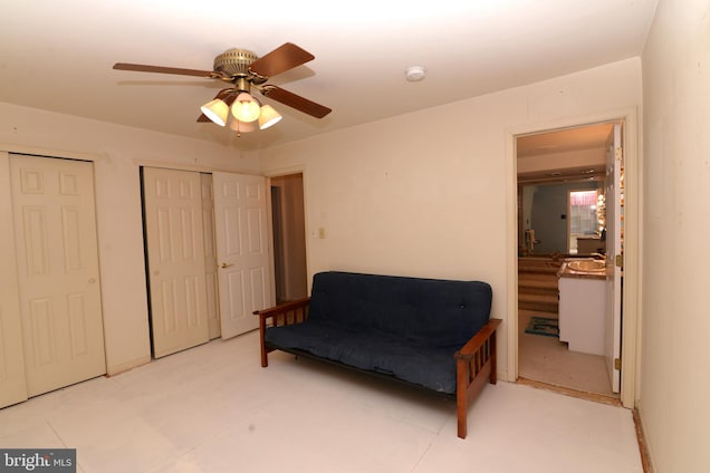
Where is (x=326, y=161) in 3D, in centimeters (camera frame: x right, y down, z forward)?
(-30, -80, 366)

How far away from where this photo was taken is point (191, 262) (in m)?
3.70

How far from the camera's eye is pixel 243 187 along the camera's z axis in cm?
406

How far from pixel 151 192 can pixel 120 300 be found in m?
1.05

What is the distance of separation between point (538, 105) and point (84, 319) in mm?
4044

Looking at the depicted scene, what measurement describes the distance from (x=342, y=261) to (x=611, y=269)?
2309 mm

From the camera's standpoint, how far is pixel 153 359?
3403mm

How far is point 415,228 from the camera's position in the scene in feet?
10.1

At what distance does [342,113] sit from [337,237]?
1261mm

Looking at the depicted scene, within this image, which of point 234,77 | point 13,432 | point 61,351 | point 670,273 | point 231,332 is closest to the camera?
point 670,273

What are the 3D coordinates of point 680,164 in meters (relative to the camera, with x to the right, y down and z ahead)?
(1.25, -0.28, 1.32)

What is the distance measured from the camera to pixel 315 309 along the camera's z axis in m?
3.42

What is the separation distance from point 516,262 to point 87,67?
10.3 ft

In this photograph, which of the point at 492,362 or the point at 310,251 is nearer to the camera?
the point at 492,362

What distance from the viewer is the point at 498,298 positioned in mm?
2716

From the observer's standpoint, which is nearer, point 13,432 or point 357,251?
point 13,432

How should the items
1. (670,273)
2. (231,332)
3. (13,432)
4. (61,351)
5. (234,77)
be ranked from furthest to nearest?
(231,332)
(61,351)
(13,432)
(234,77)
(670,273)

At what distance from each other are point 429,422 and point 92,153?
3439 millimetres

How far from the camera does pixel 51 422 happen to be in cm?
237

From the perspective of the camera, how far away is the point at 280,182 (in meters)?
5.66

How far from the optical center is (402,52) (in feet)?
6.48

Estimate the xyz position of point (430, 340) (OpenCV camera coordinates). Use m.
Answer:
(0.59, 0.82, 2.70)
